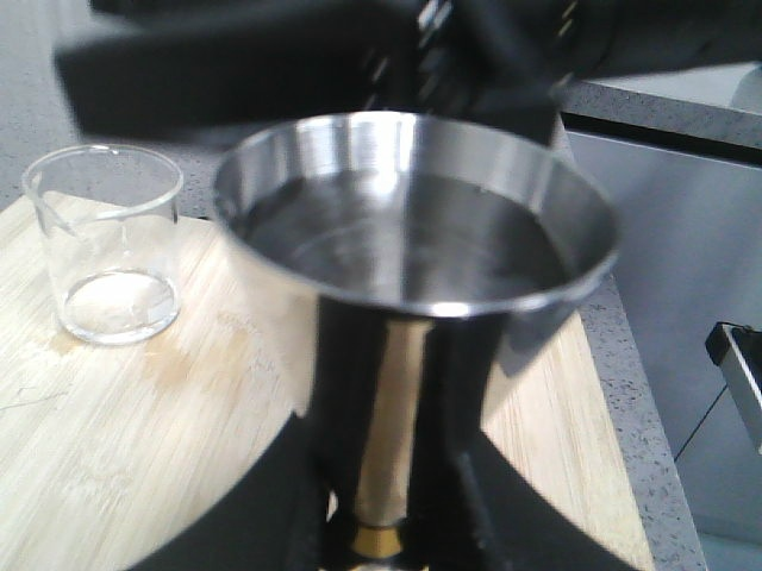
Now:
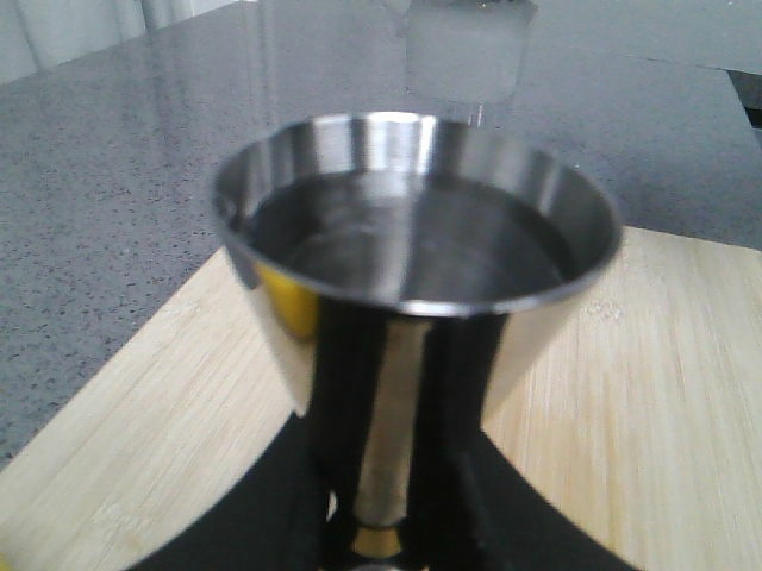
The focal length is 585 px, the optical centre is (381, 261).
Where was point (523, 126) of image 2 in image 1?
hidden
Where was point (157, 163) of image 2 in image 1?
out of view
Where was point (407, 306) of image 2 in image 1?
moved
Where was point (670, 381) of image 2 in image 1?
hidden
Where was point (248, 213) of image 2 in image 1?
moved
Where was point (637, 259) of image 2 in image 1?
hidden
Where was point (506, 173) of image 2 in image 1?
moved
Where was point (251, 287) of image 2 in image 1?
moved
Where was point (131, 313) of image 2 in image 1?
out of view
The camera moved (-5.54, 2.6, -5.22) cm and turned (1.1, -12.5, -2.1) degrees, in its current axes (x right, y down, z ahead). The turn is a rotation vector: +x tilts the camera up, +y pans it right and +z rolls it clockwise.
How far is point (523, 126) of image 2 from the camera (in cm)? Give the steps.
Match in image 1: hidden, so can't triangulate
Depth by eye: about 50.9 cm
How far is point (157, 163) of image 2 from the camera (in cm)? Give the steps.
Match in image 1: out of view, so can't triangulate
Depth by eye: about 41.1 cm
